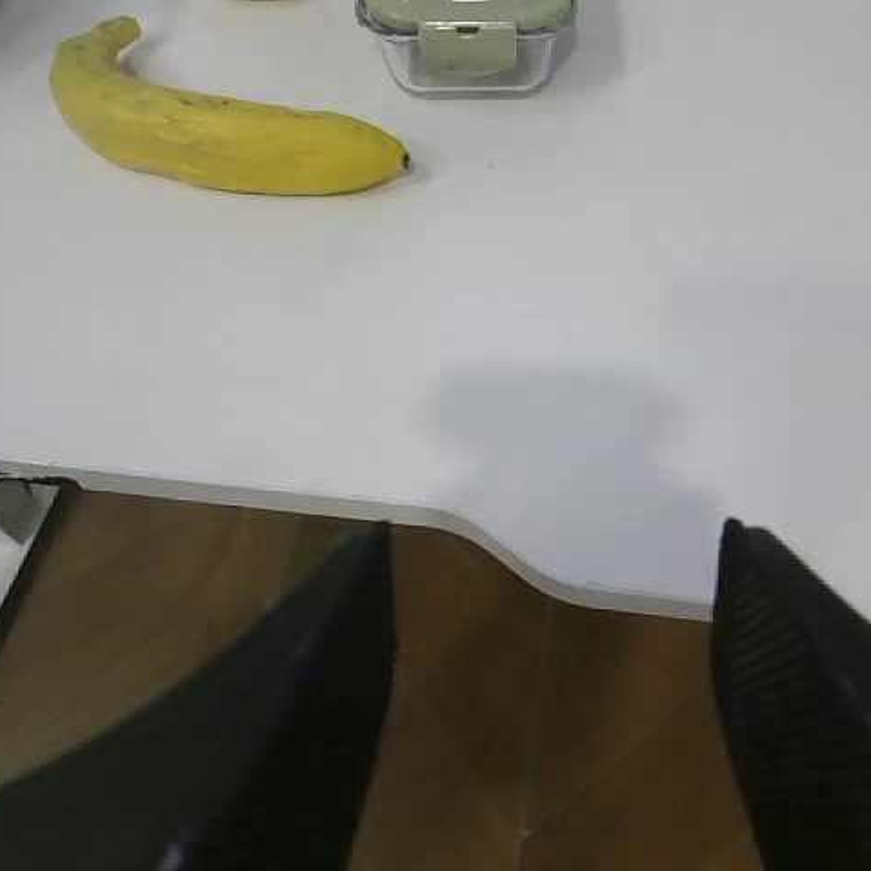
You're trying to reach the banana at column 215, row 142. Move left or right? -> left
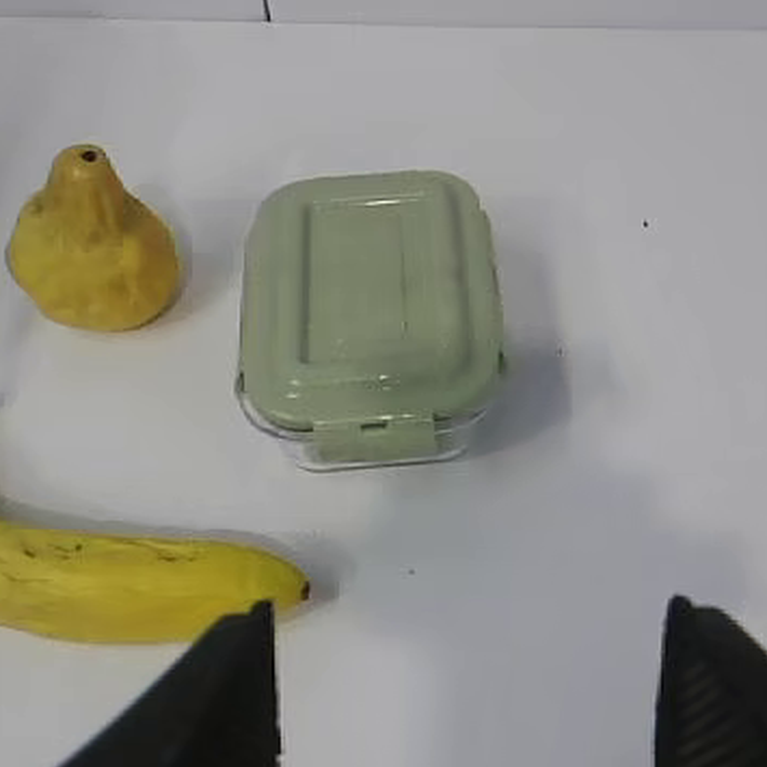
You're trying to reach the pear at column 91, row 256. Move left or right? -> left
